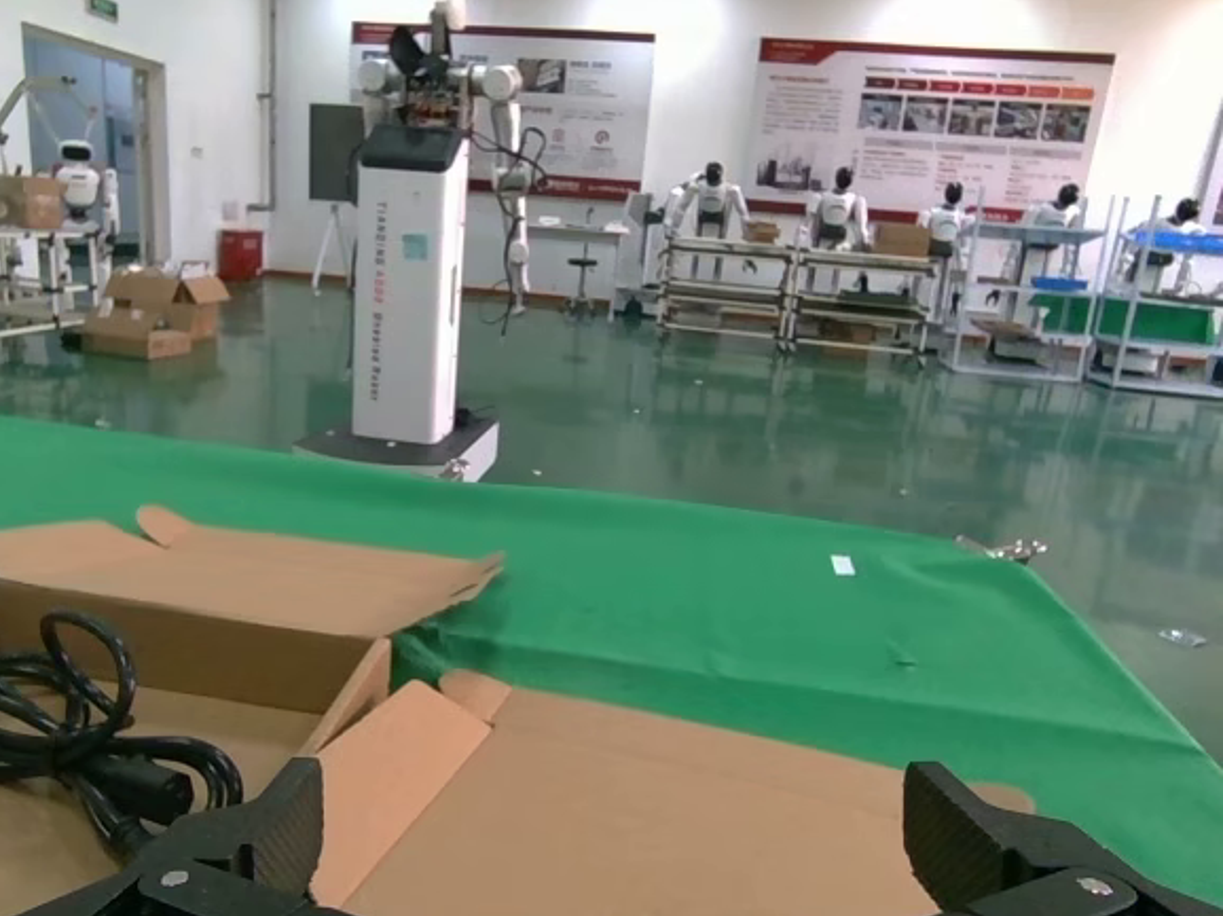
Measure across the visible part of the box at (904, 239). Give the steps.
True size ~ 40.0 cm
Opposite edges: (874, 237), (929, 242)
Size in the image = sqrt((929 - 874)**2 + (242 - 237)**2) = 55 px
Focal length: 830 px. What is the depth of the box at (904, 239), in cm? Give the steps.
Distance from the camera = focal length * true size / size in the image = 830 * 40.0 / 55 = 603.6 cm
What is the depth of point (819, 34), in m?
6.32
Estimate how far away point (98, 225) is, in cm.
500.0
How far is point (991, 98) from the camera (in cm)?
624.3
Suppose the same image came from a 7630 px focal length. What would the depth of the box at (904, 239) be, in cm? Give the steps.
Distance from the camera = focal length * true size / size in the image = 7630 * 40.0 / 55 = 5549.1 cm
